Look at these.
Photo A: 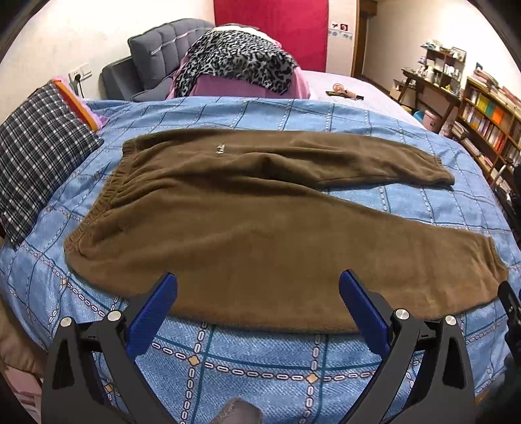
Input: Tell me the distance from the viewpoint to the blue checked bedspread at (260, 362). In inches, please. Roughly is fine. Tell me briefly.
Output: Around 7 in.
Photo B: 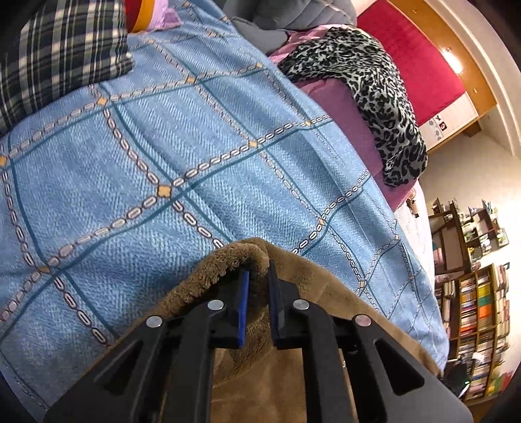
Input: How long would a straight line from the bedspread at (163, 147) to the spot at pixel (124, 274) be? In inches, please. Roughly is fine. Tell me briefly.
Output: 5 in or so.
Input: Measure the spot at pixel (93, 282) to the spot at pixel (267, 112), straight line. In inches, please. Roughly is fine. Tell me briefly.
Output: About 11 in apart.
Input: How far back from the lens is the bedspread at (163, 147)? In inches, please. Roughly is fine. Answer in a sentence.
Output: I'd estimate 7 in.
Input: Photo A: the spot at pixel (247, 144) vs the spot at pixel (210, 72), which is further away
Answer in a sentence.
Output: The farther one is the spot at pixel (210, 72).
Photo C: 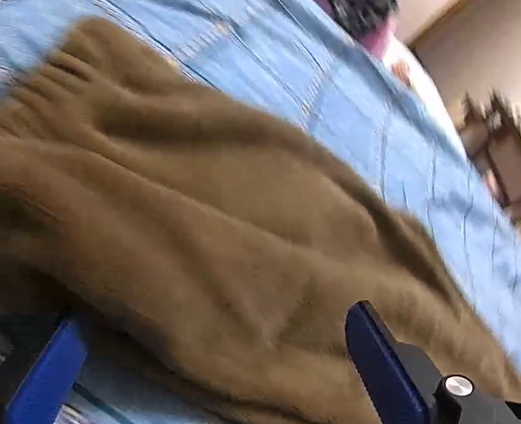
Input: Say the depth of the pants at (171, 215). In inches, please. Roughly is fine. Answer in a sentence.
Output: The depth is 6 in.
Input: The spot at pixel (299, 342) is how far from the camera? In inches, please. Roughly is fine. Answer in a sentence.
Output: Its depth is about 8 in.
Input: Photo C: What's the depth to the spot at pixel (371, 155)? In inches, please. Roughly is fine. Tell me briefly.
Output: 20 in or so.
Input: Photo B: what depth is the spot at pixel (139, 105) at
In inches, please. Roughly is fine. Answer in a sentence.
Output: It's roughly 7 in from the lens.
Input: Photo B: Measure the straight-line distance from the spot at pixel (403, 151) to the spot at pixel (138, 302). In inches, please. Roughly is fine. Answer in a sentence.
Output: It's about 33 in.
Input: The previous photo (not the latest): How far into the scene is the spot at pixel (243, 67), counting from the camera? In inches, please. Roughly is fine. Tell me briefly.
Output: Approximately 11 in.
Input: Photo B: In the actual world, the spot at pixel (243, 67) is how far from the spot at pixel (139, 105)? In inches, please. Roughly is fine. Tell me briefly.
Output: About 8 in.
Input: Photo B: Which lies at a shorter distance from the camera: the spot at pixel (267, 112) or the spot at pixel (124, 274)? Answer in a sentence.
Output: Pretty sure it's the spot at pixel (124, 274).
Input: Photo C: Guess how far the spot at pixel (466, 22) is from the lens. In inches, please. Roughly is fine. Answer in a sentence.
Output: Its depth is about 181 in.
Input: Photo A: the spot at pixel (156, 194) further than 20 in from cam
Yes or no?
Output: no
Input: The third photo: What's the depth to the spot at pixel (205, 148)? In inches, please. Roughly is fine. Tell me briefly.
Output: Approximately 8 in.
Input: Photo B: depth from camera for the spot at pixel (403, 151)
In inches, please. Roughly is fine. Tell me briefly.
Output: Roughly 23 in.
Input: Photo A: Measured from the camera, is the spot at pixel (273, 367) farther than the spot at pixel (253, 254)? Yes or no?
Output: no
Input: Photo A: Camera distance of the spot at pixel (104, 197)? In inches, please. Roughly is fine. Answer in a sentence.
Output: Its depth is about 12 in.
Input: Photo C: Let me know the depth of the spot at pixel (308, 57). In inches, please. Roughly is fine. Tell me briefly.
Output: About 20 in from the camera.
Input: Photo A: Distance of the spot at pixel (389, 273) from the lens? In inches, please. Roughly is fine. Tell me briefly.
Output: Approximately 9 in.
